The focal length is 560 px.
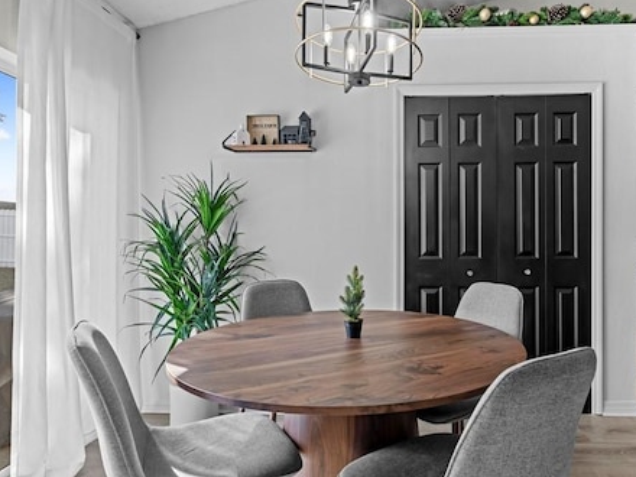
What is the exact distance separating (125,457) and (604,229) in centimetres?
319

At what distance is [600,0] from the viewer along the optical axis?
169 inches

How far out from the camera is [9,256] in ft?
9.17

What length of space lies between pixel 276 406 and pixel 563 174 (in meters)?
2.90

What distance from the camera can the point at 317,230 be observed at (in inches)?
152

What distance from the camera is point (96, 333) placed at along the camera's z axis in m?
1.64

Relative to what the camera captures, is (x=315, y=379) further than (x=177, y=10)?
No

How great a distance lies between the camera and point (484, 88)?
142 inches

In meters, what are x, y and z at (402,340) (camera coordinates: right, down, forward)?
(0.30, 0.37, 1.99)

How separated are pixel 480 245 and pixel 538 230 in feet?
1.26

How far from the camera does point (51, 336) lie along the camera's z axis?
2.81 metres

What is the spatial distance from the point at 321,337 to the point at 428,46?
2.36 metres

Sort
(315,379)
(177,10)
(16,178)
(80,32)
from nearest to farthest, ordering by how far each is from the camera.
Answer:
(315,379)
(16,178)
(80,32)
(177,10)

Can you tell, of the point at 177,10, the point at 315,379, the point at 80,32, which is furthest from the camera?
the point at 177,10

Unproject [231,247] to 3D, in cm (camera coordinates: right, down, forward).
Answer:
(-57, 6, 384)

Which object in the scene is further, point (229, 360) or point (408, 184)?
point (408, 184)

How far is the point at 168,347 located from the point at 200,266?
2.02 feet

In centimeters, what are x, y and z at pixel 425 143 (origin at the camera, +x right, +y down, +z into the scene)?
(71, -62, 366)

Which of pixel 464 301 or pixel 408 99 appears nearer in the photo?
pixel 464 301

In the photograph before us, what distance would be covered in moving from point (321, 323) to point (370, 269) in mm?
1448

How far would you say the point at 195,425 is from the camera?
1.92 metres

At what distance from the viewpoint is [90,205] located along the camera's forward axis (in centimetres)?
335

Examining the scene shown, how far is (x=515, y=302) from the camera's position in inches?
95.2
